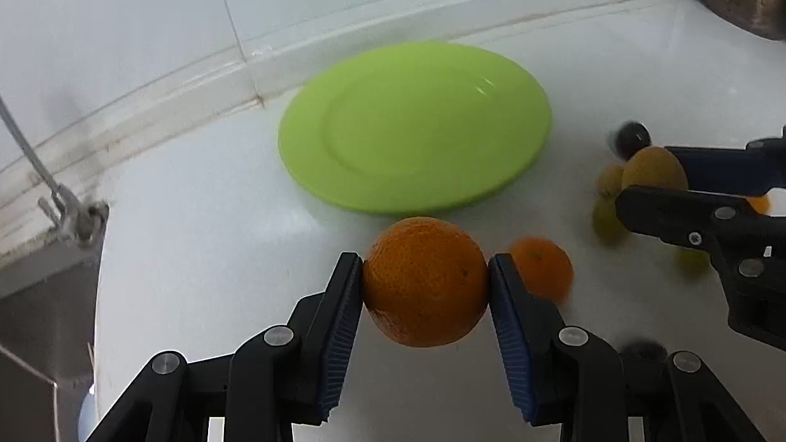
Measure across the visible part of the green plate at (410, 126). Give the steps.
Physical span ≈ 21.1 cm
Edge pixels: (280, 154), (547, 101)
Span in the image = √((547 - 280)² + (154 - 101)²) = 272 px
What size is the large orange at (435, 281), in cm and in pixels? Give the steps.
Physical span ≈ 3.4 cm
Edge pixels: (363, 281), (487, 281)
Span in the image = 487 - 363 = 124 px
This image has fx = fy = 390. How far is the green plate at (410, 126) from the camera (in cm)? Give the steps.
Depth = focal length × physical span / span in the image = 390 × 21.1 / 272 = 30.3 cm
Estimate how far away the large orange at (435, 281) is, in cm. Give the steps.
Depth = focal length × physical span / span in the image = 390 × 3.4 / 124 = 10.7 cm
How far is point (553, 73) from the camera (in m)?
0.37
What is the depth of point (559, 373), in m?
0.07
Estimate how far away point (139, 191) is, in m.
0.29
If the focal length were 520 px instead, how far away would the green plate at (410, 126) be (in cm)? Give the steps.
Depth = focal length × physical span / span in the image = 520 × 21.1 / 272 = 40.3 cm
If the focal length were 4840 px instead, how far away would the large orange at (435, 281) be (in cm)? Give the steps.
Depth = focal length × physical span / span in the image = 4840 × 3.4 / 124 = 132.7 cm
